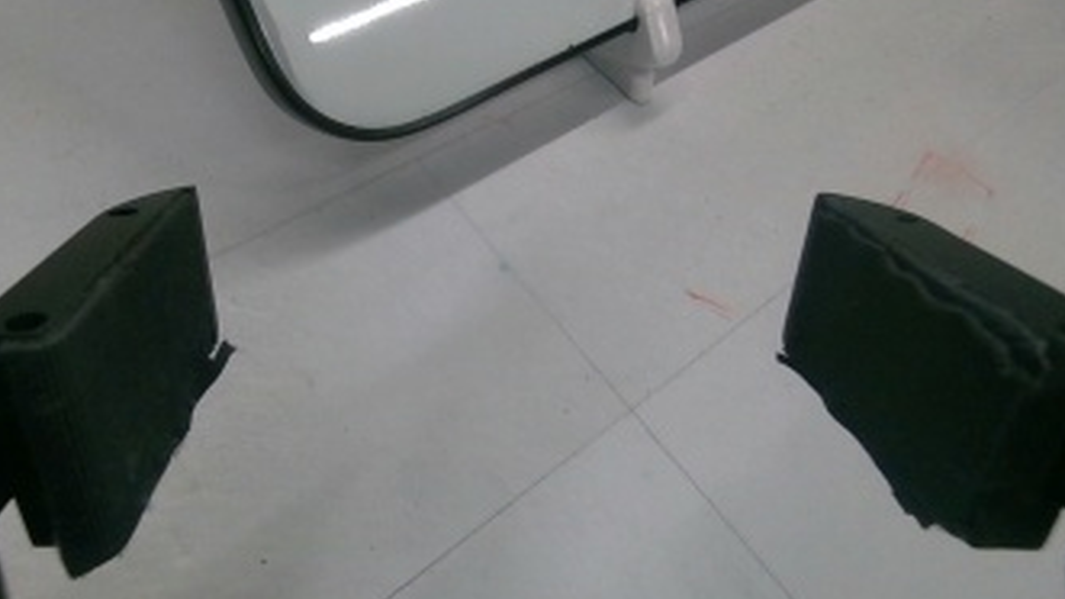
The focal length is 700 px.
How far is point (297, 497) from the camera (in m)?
0.15
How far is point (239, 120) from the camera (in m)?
0.20
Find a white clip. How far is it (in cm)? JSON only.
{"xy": [638, 53], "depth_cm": 21.3}
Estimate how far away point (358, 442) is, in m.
0.16
